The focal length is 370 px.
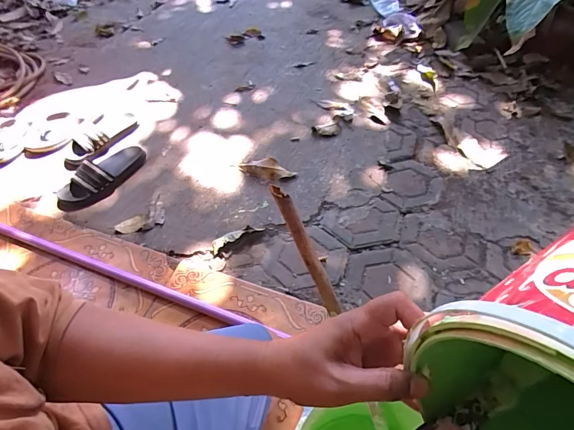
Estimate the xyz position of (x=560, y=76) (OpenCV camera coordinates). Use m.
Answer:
(1.004, -0.510, 1.386)

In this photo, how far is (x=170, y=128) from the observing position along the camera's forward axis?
1.265 m

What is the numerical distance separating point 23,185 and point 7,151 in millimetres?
177

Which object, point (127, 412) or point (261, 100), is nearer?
point (127, 412)

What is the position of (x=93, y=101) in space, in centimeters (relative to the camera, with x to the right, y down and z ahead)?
(-72.0, -42.2, 137.7)

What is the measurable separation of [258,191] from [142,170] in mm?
370

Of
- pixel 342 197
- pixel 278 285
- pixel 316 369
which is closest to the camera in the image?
pixel 316 369

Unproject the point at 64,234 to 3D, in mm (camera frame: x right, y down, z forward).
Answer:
(-569, 49, 942)

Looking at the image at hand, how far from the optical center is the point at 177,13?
1923 millimetres

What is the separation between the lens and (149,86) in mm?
1442

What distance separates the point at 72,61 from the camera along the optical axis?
5.130ft

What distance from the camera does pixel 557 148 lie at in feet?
3.815

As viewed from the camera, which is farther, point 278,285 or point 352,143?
point 352,143

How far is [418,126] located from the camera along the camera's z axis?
125.4 cm

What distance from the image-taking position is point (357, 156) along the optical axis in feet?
3.794

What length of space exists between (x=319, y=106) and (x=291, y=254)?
62.0 centimetres

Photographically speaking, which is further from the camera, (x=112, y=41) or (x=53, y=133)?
(x=112, y=41)

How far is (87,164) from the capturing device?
105.6 cm

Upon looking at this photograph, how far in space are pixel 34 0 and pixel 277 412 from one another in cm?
240.1

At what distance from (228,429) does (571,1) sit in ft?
5.518

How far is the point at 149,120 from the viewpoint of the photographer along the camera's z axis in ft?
4.266

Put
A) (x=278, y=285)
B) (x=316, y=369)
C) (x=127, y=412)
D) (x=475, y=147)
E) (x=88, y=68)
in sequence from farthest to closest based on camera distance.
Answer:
(x=88, y=68), (x=475, y=147), (x=278, y=285), (x=127, y=412), (x=316, y=369)

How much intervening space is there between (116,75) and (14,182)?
24.24 inches
